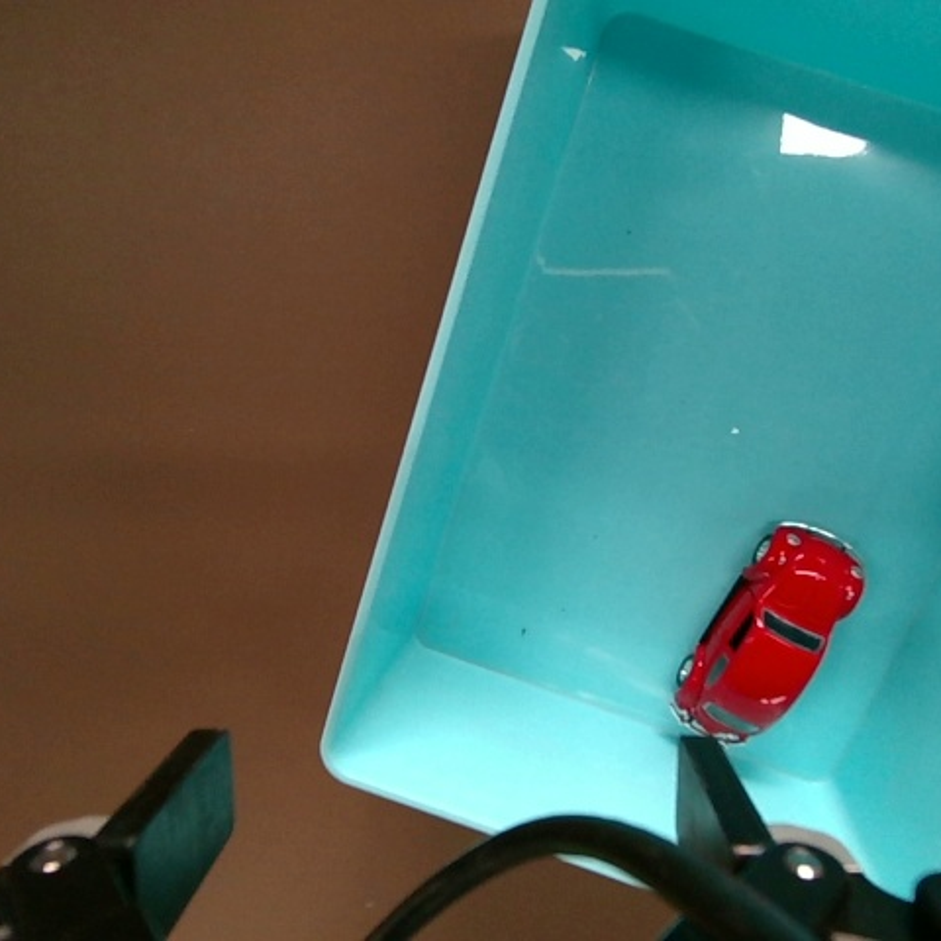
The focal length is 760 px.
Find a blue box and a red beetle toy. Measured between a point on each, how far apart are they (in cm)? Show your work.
Blue box: pixel (794, 265), depth ≈ 31.8 cm
Red beetle toy: pixel (755, 657), depth ≈ 32.9 cm
Difference across the image ≈ 16.8 cm
Depth difference = 32.9 - 31.8 = 1.1 cm
Total distance = √(difference across the image² + depth difference²) = √(16.8² + 1.1²) = 16.8 cm
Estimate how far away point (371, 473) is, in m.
0.354
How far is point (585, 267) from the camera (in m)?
0.329
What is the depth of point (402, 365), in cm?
34.0
